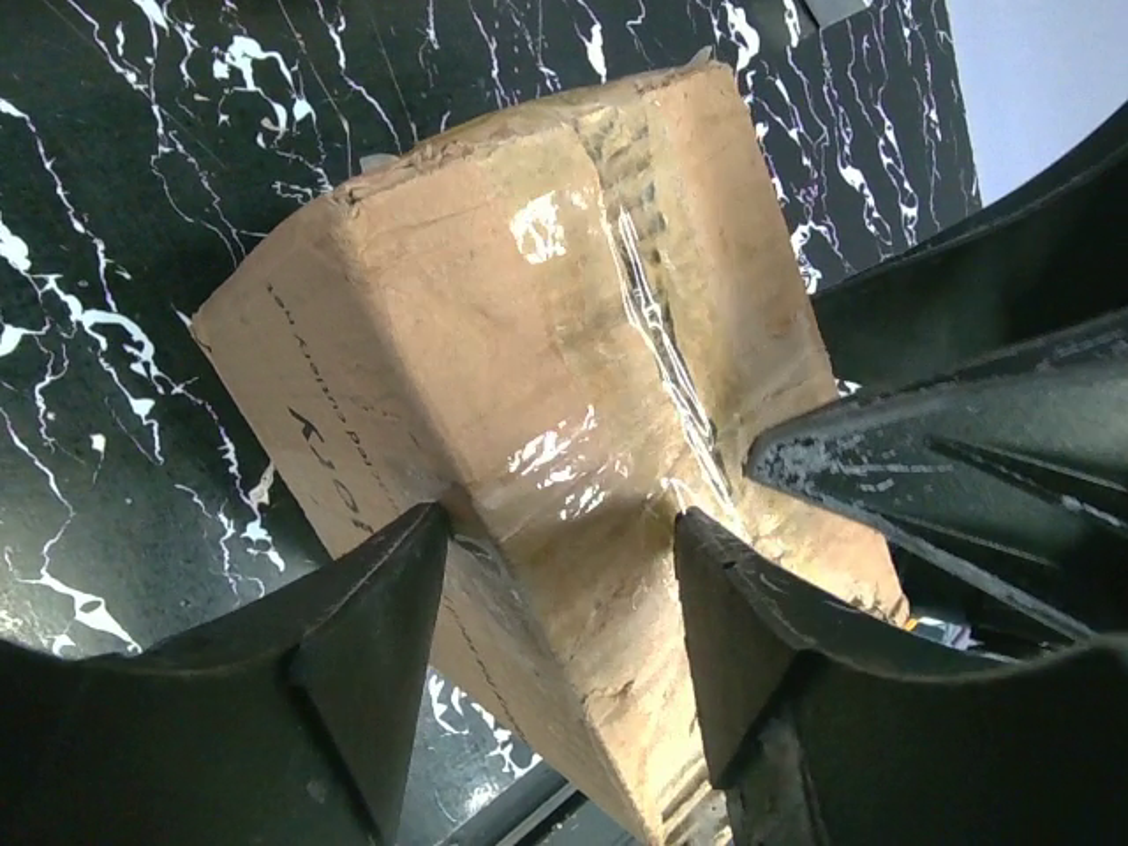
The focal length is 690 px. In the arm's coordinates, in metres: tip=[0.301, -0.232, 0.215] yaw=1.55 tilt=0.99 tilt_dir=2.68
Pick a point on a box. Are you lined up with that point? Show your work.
Box: pixel (529, 300)
Where the gripper would land if it went straight down: (557, 518)
Gap right in the image ≈ -0.017 m
Gap up in the image ≈ 0.043 m
Image right, in the arm's axes = (cos(yaw), sin(yaw)) = (cos(1.55), sin(1.55)) = (0.021, 1.000)
Image up, in the arm's axes = (-sin(yaw), cos(yaw)) = (-1.000, 0.021)
Move = gap right * image right + gap up * image up = -0.017 * (0.021, 1.000) + 0.043 * (-1.000, 0.021) = (-0.043, -0.016) m
New position = tip + move = (0.301, -0.232) + (-0.043, -0.016) = (0.258, -0.248) m
Length of the move = sqrt((-0.043)^2 + (-0.016)^2) = 0.046 m
Lined up (within 0.02 m)? 0.046 >= 0.02, so no
